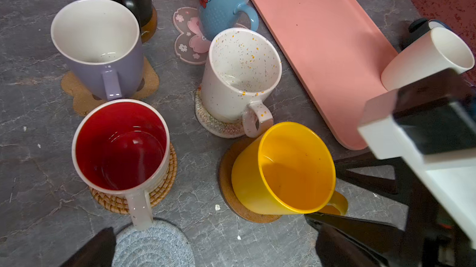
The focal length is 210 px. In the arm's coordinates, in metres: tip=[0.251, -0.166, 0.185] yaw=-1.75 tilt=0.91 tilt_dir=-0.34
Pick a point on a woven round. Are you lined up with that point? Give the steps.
Woven round: at (113, 202)
Spot straight below the gripper: (184, 229)
Gap right in the picture ≈ -0.085 m
Gap up in the picture ≈ 0.027 m
Picture right, in the arm's axes = (cos(yaw), sin(yaw)) = (cos(-1.75), sin(-1.75)) = (-0.178, -0.984)
Picture up, in the arm's axes = (-sin(yaw), cos(yaw)) = (0.984, -0.178)
Move = gap right · picture right + gap up · picture up = -0.085 · (-0.178, -0.984) + 0.027 · (0.984, -0.178) = (0.042, 0.079) m
New position = tip + move = (0.251, -0.166) + (0.042, 0.079) = (0.293, -0.087) m
Length of the move = √(0.042² + 0.079²) = 0.089 m
Lined up (within 0.02 m)? 0.089 ≥ 0.02, so no
